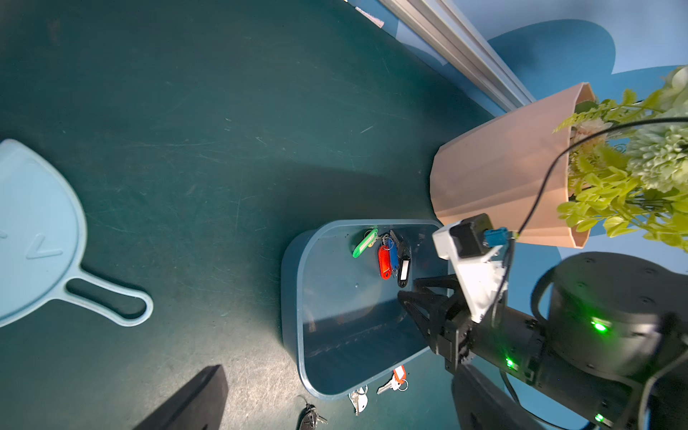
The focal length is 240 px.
Question: How big is the gap between the gripper tips and the blue-grey storage box at 349,332 (cm)? No need to be exact. Digits only.
Answer: 24

